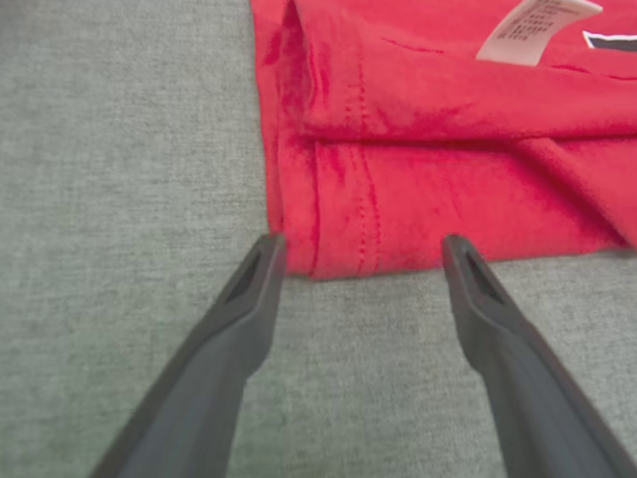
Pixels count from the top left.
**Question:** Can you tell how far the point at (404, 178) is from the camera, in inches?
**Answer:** 5.0 in

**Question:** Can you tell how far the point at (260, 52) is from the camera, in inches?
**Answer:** 5.7 in

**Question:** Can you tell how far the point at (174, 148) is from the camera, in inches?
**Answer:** 5.3 in

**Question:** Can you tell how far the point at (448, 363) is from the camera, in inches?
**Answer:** 4.7 in

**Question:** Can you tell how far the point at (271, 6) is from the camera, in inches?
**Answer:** 6.1 in

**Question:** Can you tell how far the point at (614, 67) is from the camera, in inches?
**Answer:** 6.1 in

